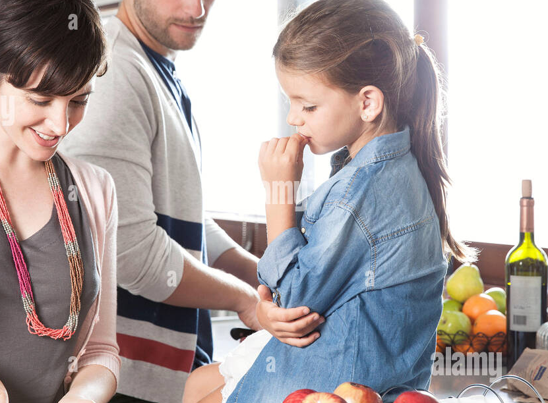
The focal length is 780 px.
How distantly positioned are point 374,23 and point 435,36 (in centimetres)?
133

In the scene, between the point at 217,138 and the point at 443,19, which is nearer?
the point at 443,19

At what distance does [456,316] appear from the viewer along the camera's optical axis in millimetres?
1863

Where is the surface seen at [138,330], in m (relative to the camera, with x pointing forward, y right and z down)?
(1.65, -0.29, 0.27)

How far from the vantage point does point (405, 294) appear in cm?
110

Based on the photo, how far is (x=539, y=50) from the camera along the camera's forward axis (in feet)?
7.48

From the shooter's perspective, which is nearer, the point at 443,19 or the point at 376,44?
the point at 376,44

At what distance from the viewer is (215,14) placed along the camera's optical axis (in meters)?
3.45

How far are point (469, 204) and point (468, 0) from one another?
2.09 feet

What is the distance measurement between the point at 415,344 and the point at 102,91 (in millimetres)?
791

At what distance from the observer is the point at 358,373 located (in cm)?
107

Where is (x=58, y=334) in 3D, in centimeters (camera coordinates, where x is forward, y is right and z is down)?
(118, -33, 20)

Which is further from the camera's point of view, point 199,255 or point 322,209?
point 199,255

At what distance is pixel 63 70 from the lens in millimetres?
1129

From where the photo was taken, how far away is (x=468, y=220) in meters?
2.50

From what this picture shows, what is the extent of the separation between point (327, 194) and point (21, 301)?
484 mm

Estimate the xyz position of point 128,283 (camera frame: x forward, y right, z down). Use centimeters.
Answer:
(152, -28, 16)

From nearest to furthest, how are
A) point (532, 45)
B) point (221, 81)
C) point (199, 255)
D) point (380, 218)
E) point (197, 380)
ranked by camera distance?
1. point (380, 218)
2. point (197, 380)
3. point (199, 255)
4. point (532, 45)
5. point (221, 81)

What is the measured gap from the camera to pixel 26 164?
124cm

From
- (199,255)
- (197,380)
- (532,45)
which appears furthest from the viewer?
(532,45)

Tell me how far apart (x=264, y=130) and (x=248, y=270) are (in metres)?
1.36

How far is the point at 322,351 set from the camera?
1.09 metres

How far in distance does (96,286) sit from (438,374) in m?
0.90
